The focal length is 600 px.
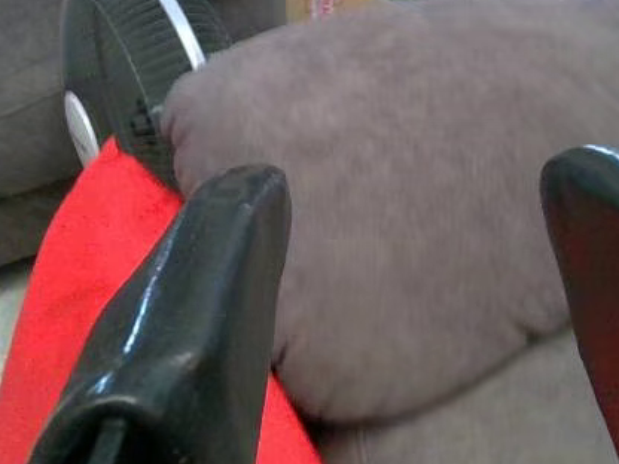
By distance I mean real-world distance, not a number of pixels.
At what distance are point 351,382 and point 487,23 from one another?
25.6cm

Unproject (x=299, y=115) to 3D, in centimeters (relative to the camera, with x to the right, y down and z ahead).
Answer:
(-0.5, -6.8, 34.9)

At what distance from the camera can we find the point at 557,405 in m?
0.34

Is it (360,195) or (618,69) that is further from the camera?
(618,69)

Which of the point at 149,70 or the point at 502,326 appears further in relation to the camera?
the point at 149,70

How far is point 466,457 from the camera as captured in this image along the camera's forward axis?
326mm

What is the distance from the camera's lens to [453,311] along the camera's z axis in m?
0.33

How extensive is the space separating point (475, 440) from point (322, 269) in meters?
0.13

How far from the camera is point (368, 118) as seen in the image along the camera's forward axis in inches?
13.62

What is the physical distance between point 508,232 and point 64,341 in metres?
0.29

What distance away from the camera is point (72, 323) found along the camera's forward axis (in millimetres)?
406

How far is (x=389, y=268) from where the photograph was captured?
1.054 ft

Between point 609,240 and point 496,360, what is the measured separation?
293 mm

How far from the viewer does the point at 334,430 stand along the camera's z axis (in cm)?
36.1

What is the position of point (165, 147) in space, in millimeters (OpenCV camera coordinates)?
(-102, -60, 435)

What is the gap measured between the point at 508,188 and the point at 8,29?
0.69 metres

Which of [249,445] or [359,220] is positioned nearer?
[249,445]

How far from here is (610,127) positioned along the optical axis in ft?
1.22

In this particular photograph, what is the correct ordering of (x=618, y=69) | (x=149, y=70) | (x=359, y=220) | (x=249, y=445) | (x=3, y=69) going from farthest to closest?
(x=3, y=69) > (x=149, y=70) > (x=618, y=69) > (x=359, y=220) > (x=249, y=445)

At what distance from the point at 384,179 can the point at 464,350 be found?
106 mm

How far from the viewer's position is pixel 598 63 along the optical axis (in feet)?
1.28

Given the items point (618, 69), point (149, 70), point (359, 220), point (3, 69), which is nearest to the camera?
point (359, 220)

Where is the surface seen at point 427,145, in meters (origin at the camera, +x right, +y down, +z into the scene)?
(0.068, -0.050, 0.342)
